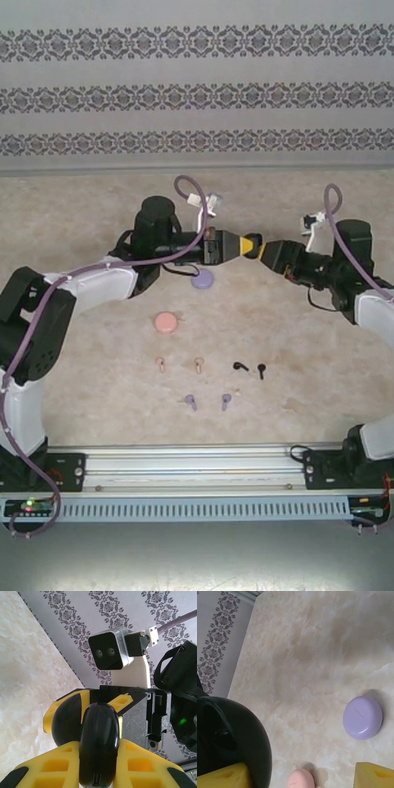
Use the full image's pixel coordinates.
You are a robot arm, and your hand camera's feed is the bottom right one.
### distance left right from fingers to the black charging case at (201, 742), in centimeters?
3.9 centimeters to the left

